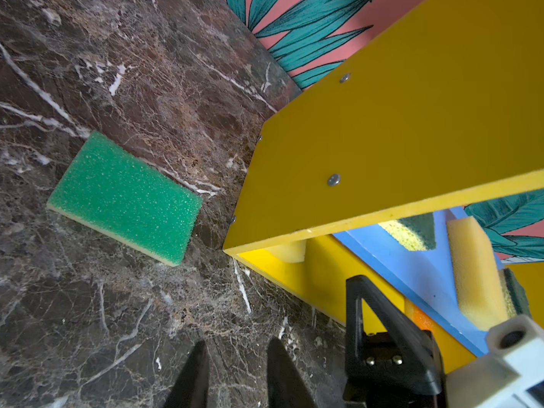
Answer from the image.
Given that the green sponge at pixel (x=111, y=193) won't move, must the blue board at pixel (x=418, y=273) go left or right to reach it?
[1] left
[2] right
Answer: 1
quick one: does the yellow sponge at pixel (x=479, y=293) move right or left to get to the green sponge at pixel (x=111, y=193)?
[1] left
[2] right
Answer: 1
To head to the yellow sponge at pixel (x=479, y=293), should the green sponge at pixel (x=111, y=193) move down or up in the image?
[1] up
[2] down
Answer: 2
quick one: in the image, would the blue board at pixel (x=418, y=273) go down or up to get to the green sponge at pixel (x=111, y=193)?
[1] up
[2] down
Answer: 1
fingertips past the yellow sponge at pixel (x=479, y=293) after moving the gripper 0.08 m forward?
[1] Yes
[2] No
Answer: 2
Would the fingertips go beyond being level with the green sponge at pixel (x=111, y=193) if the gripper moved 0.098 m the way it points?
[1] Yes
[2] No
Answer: 2
